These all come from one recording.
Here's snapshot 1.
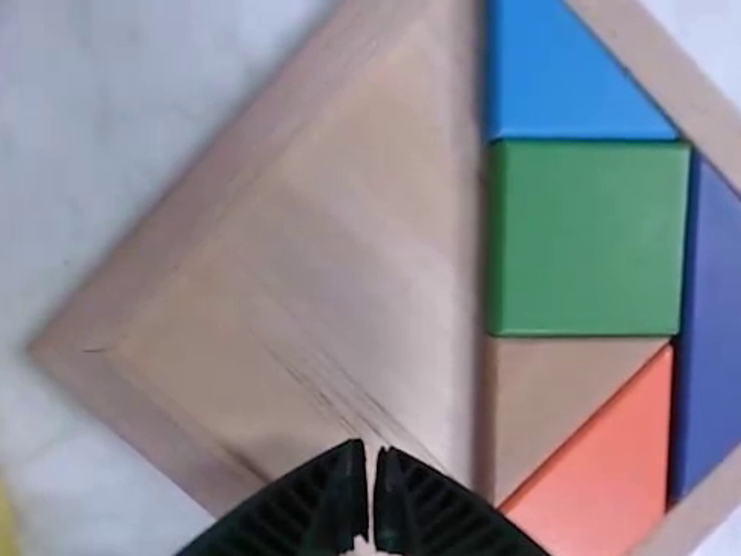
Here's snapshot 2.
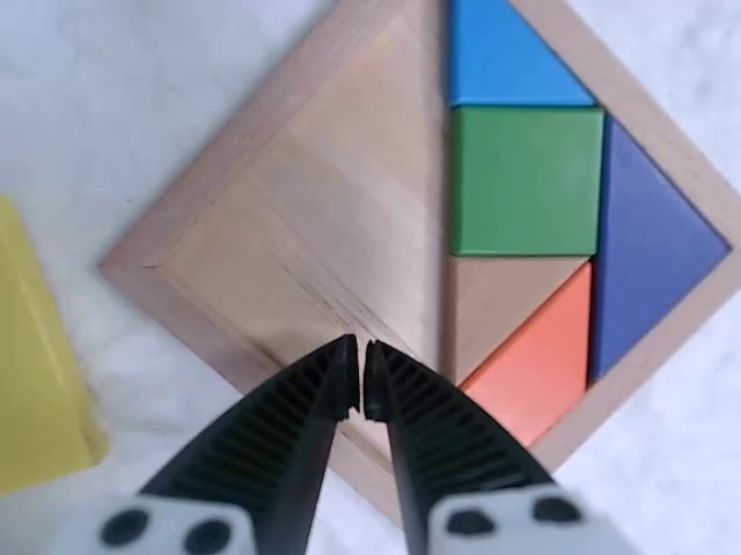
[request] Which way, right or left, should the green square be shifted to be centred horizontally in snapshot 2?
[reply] left
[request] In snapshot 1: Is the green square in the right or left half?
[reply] right
